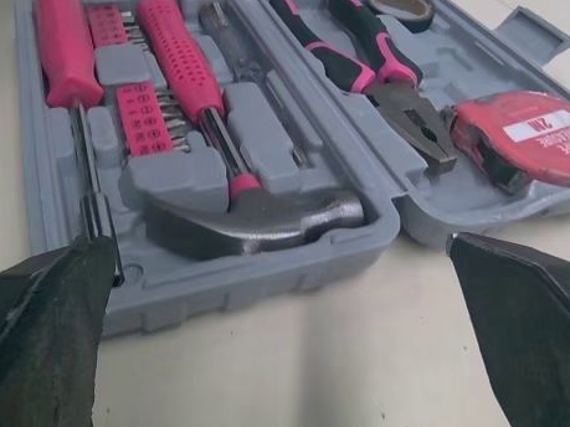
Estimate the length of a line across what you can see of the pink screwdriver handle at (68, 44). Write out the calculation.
Physical span ≈ 2.2 cm
Edges: (40, 49), (90, 41)
Span in the image = √((90 - 40)² + (49 - 41)²) = 51 px
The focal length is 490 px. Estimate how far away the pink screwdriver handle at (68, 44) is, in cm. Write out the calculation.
Distance from the camera = focal length · physical span / span in the image = 490 · 2.2 / 51 = 21.1 cm
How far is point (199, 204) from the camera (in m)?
0.17
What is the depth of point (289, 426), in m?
0.14
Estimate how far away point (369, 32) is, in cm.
26.6
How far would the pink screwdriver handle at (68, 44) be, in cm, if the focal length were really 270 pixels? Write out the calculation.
Distance from the camera = focal length · physical span / span in the image = 270 · 2.2 / 51 = 11.6 cm
